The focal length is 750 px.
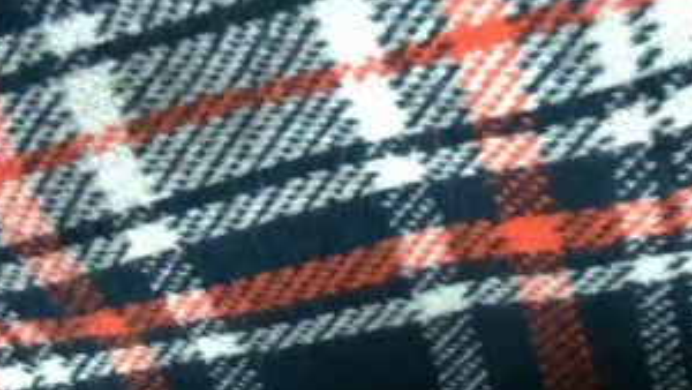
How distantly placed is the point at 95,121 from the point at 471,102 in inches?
1.46

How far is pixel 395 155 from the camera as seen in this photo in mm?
74

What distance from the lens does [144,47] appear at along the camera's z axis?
2.98 inches

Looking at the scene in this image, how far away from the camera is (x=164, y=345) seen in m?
0.088

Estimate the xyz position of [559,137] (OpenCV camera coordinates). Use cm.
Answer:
(2.0, -0.5, 6.9)

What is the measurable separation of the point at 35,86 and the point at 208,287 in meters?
0.026

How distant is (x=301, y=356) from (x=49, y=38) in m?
0.040

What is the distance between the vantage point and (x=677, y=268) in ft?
0.231

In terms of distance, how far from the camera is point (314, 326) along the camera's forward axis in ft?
0.271

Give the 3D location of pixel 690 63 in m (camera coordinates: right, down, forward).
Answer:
(0.030, -0.012, 0.064)

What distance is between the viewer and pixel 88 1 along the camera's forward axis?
0.247 ft

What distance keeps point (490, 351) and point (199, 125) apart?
0.038 m

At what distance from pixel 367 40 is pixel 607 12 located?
0.021 m

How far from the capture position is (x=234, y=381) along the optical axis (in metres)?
0.088

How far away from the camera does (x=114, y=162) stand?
0.265ft

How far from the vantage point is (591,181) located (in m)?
0.069

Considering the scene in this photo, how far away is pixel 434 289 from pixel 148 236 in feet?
0.100

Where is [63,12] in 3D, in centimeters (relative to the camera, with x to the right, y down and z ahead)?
(-2.5, -1.6, 7.6)
